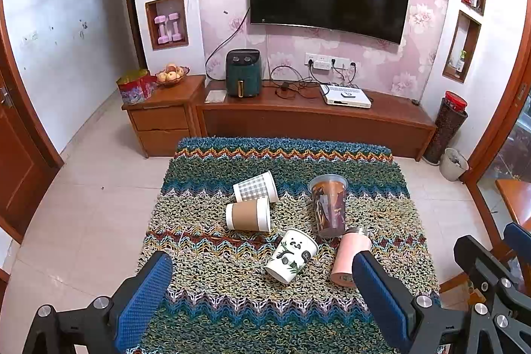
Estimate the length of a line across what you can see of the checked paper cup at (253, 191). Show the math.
Physical size ≈ 8.2 cm
Opposite edges: (235, 197), (274, 185)
Apparent size = √((274 - 235)² + (197 - 185)²) = 41 px
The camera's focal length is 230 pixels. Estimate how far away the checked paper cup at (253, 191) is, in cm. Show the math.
Depth = focal length · physical size / apparent size = 230 · 8.2 / 41 = 46.0 cm
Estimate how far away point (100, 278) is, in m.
0.991
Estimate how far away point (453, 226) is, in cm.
118.2
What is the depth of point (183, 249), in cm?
44.3
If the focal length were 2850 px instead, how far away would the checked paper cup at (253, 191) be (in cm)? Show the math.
Depth = focal length · physical size / apparent size = 2850 · 8.2 / 41 = 570.0 cm
